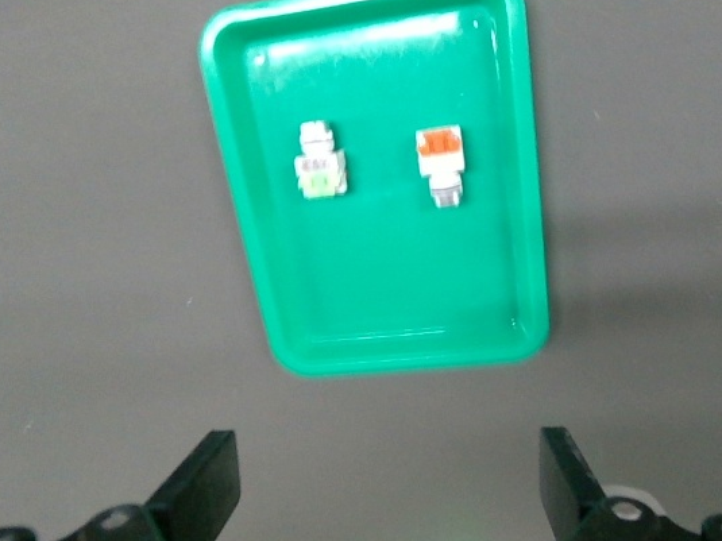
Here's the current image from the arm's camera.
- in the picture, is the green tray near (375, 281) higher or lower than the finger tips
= higher
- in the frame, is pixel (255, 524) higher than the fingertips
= no
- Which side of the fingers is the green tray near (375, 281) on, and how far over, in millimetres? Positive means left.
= 36
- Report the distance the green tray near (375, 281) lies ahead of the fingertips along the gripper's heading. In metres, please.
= 0.342
